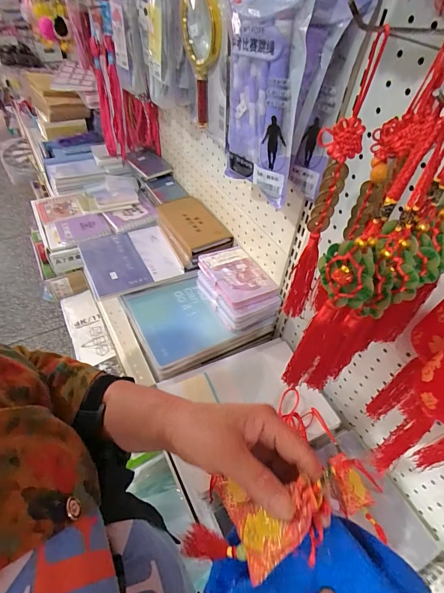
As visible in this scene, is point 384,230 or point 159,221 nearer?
point 384,230

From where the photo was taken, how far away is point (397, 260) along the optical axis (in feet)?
0.87

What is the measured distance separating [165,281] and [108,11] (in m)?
0.54

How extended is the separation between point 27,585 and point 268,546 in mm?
149

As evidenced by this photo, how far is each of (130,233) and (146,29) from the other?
382mm

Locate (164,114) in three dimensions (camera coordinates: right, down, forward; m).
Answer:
(-0.139, -0.443, 0.826)

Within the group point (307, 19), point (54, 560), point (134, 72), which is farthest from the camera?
point (134, 72)

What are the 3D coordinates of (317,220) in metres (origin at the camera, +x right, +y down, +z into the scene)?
(0.092, -0.073, 0.327)

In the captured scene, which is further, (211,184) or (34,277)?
(34,277)

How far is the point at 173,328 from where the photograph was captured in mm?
656

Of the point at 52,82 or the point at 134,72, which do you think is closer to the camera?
the point at 134,72

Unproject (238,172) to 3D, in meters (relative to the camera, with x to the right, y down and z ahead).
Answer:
(0.023, -0.169, 0.465)

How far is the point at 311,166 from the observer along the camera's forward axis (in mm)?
446

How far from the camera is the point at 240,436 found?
262mm

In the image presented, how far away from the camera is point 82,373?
0.36 metres

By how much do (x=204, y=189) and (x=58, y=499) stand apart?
66.8 centimetres

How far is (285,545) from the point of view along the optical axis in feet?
0.76

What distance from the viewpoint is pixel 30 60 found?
1.51 m

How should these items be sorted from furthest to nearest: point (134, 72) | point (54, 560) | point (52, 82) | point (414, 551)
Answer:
point (52, 82), point (134, 72), point (414, 551), point (54, 560)

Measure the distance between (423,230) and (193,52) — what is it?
0.41m

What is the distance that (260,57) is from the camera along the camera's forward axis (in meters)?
0.36

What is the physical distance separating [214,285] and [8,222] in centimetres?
191.1

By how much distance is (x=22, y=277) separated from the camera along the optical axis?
1740 mm
